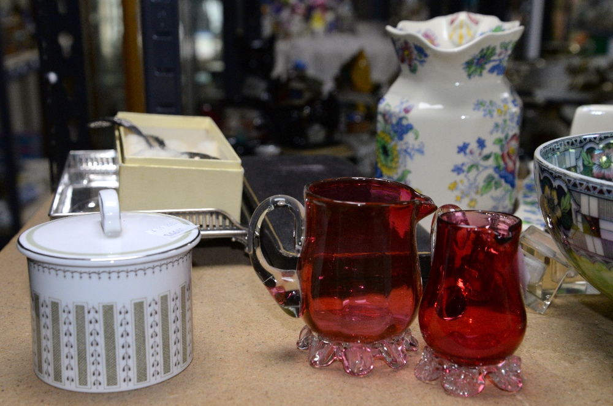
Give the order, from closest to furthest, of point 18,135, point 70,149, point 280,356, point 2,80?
point 280,356 < point 70,149 < point 2,80 < point 18,135

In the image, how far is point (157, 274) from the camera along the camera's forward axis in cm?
40

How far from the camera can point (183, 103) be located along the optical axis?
3.14ft

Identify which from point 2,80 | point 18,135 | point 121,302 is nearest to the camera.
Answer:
point 121,302

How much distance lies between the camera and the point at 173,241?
16.1 inches

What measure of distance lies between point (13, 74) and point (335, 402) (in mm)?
1719

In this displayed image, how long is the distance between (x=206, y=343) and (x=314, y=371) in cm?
10

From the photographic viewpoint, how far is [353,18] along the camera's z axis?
2.80m

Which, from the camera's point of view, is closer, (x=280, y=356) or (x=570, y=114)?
(x=280, y=356)

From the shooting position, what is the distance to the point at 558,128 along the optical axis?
1979mm

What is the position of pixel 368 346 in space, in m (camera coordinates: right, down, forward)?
(0.04, 0.10, 0.43)

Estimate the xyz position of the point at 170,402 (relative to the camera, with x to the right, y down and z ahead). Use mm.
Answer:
(-91, 134, 402)

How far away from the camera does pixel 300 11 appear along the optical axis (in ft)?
8.70

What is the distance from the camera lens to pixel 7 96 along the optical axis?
1.63 m

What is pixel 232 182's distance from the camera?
24.9 inches

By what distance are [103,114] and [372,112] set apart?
3.11 ft

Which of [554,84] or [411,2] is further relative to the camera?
[411,2]

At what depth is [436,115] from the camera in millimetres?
689

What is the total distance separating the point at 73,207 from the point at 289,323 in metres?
0.31

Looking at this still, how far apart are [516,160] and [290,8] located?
2.07 metres

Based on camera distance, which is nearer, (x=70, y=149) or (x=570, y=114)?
(x=70, y=149)

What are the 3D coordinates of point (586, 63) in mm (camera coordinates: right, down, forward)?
(1049, -524, 2244)

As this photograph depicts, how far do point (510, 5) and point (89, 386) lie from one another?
2442 mm
